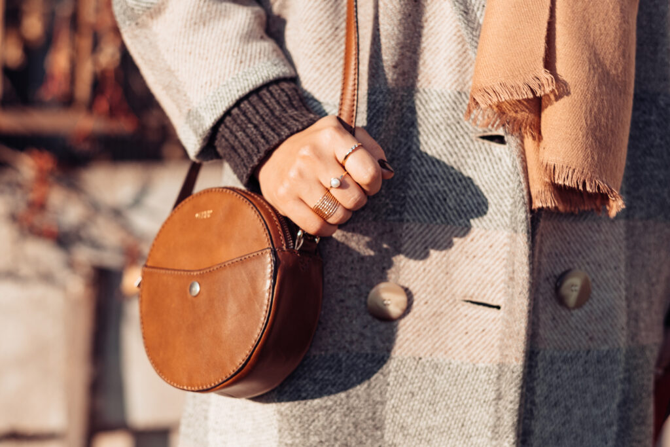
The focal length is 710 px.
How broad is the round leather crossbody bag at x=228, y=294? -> About 15.7 centimetres, judging by the image.
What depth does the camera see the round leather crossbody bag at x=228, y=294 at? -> The camera is 54.1 centimetres from the round leather crossbody bag at x=228, y=294.
